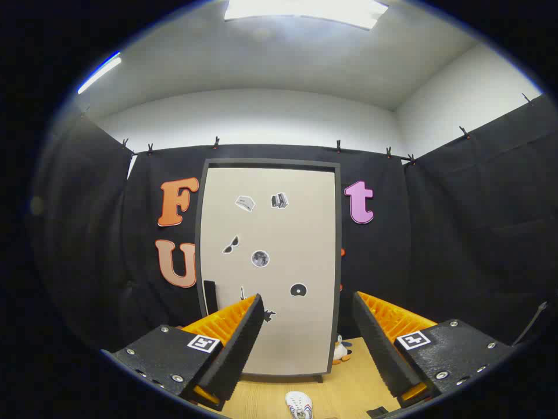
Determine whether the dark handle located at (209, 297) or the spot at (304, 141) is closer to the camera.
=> Between the dark handle located at (209, 297) and the spot at (304, 141), the one more in the foreground is the dark handle located at (209, 297).
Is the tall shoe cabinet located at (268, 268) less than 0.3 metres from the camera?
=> no
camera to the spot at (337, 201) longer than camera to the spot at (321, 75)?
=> no
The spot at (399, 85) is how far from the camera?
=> Looking through the camera, the spot at (399, 85) is about 1.35 metres away.
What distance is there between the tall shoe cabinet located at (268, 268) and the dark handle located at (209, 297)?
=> Measured point to point, the tall shoe cabinet located at (268, 268) and the dark handle located at (209, 297) are 0.17 metres apart.
